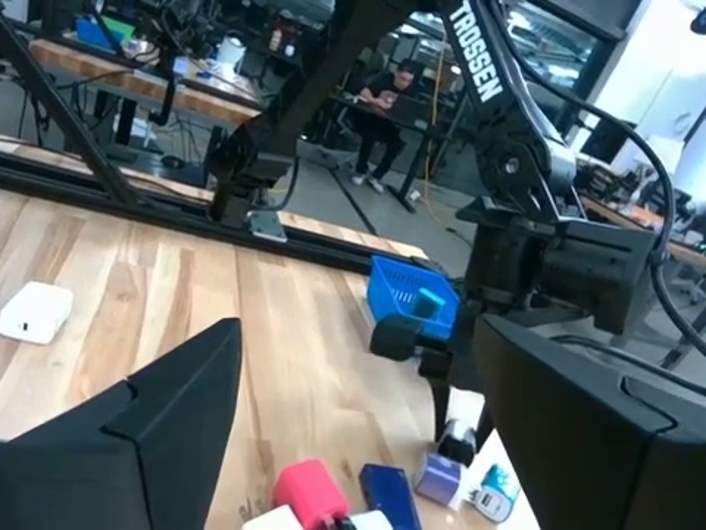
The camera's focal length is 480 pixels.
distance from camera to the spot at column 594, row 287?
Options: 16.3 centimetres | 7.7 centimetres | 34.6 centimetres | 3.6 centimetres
34.6 centimetres
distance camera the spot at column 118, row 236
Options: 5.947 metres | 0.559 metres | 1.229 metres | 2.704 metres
0.559 metres
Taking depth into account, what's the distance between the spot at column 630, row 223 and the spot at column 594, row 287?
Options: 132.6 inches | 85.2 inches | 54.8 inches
132.6 inches
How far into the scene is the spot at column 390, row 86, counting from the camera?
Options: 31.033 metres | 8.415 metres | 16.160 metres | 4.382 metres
4.382 metres
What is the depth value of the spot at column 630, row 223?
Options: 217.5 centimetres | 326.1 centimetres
326.1 centimetres
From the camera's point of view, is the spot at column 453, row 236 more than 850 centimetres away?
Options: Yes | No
No
